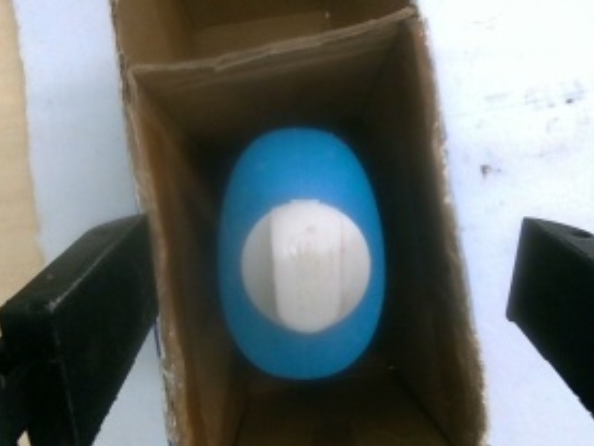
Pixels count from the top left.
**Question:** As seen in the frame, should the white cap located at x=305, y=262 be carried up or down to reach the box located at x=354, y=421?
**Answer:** Down

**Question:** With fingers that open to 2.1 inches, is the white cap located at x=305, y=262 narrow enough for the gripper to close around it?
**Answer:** Yep

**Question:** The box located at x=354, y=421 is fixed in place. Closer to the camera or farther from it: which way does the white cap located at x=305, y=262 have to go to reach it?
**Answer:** Farther

